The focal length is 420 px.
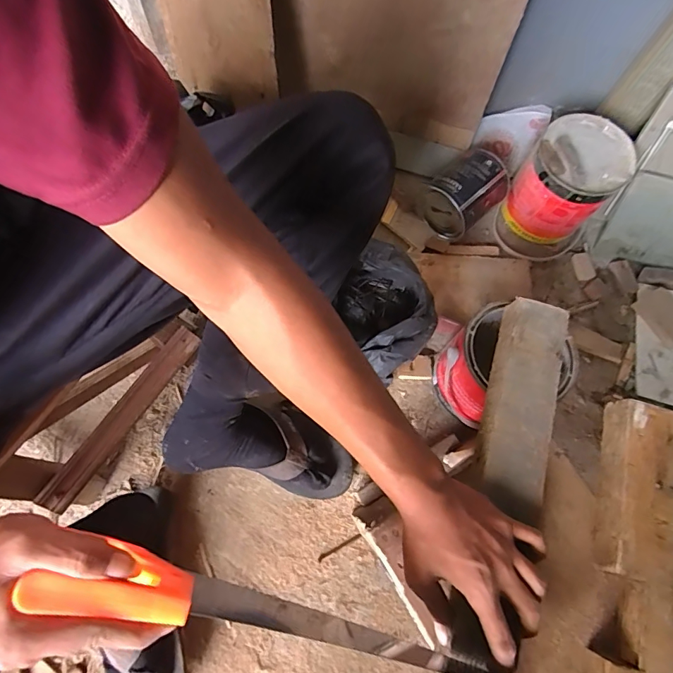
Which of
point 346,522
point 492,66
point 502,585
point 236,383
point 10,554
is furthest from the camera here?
point 492,66

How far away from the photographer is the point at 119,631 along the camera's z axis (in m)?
0.256

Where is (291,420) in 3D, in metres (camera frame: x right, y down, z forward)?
(-0.065, 0.123, 0.609)

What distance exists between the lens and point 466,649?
0.352 m

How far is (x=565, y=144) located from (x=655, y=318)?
35.3cm

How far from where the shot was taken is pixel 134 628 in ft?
0.848

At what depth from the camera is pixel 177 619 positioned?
265 mm

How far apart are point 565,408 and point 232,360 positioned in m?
0.553

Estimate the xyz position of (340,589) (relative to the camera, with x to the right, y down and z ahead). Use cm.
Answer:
(0.5, 35.4, 58.4)

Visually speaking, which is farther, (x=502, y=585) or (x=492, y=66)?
(x=492, y=66)

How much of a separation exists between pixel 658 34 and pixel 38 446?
117.7 centimetres

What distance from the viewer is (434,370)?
0.685 meters

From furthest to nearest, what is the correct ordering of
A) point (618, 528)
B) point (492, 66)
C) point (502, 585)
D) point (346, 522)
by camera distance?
point (492, 66), point (346, 522), point (618, 528), point (502, 585)

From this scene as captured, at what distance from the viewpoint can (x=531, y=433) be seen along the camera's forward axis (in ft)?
1.361

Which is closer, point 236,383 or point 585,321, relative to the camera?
point 236,383

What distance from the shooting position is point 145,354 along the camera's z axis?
657 mm

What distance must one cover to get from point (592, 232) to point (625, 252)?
7.5 centimetres

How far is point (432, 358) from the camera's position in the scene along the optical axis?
0.695 meters

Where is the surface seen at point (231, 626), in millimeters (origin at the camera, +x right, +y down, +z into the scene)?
(-141, 390, 562)

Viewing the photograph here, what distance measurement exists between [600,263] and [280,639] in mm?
803

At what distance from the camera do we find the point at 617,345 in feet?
2.369

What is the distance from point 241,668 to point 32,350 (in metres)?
0.487

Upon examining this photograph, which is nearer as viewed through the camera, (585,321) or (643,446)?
(643,446)
